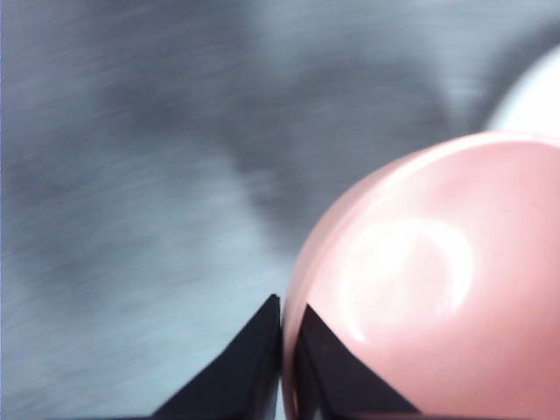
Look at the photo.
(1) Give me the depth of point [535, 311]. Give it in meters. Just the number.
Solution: 0.145
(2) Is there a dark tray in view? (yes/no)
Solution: no
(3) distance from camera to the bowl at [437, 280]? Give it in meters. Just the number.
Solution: 0.156
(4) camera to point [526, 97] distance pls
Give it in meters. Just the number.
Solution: 0.219
